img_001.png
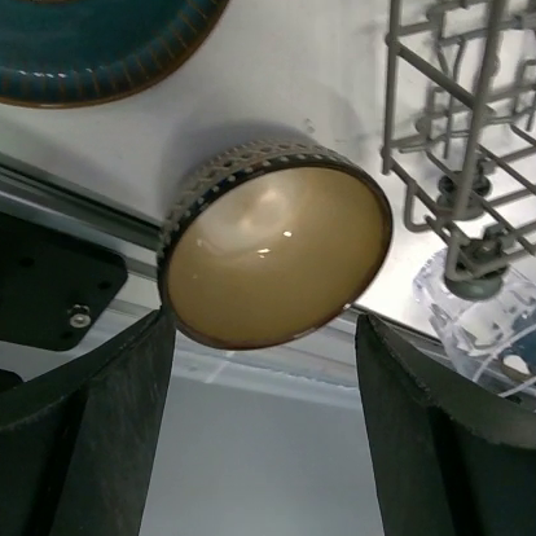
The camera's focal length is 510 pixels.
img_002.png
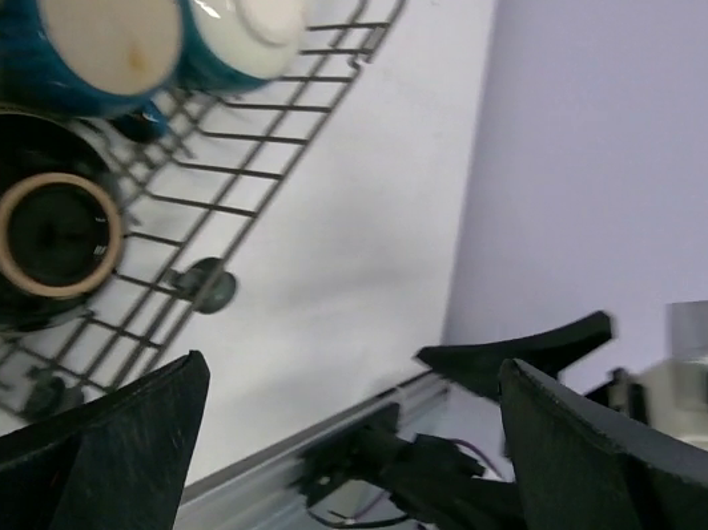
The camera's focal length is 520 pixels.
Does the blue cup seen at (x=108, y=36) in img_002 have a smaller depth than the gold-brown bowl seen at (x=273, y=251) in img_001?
Yep

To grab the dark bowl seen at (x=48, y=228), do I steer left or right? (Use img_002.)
left

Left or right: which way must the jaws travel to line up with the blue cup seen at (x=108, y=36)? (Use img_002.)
left

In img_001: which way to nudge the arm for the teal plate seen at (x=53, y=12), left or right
left

